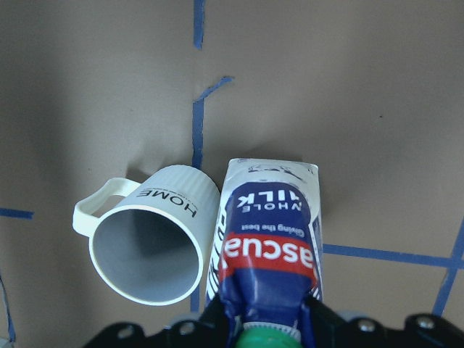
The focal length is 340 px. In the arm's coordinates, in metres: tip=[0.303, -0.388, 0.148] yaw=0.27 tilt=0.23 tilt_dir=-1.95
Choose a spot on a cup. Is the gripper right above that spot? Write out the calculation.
Cup: at (150, 243)
Where the gripper would land: (270, 188)
Error right in the picture ≈ -0.102 m
Error up in the picture ≈ -0.040 m
Picture right, in the arm's axes = (cos(yaw), sin(yaw)) = (cos(0.27), sin(0.27)) = (0.964, 0.267)
Picture up, in the arm's axes = (-sin(yaw), cos(yaw)) = (-0.267, 0.964)
Move = error right · picture right + error up · picture up = -0.102 · (0.964, 0.267) + (-0.040) · (-0.267, 0.964) = (-0.088, -0.066) m
New position = tip + move = (0.303, -0.388) + (-0.088, -0.066) = (0.215, -0.454) m
Length of the move = √((-0.088)² + (-0.066)²) = 0.110 m
Lined up (within 0.02 m)? 0.110 ≥ 0.02, so no
